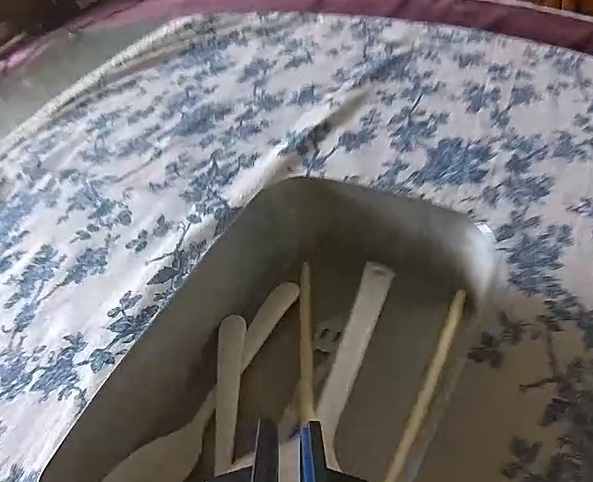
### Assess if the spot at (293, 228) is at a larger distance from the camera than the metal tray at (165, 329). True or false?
true

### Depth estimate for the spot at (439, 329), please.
about 23.6 centimeters

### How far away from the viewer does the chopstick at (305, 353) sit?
about 23.5 centimeters

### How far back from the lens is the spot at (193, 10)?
about 113.4 centimeters

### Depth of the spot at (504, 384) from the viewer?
about 21.2 centimeters

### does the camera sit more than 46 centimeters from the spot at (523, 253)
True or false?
false

